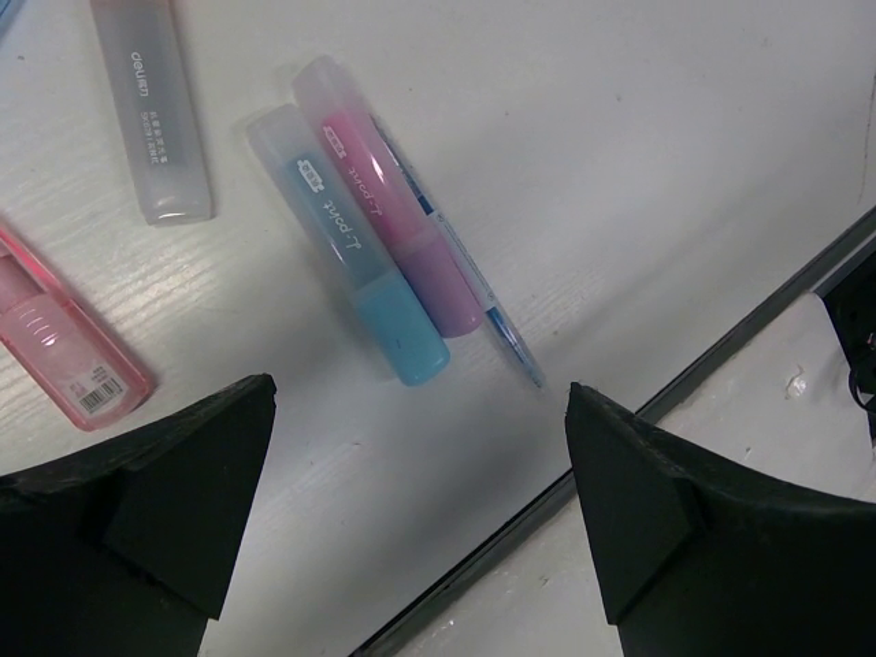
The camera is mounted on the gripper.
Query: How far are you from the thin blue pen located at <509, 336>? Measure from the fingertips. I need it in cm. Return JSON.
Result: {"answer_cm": 10.3}
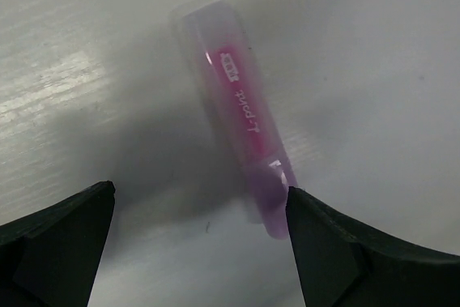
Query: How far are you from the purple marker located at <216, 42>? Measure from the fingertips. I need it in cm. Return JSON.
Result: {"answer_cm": 7.1}
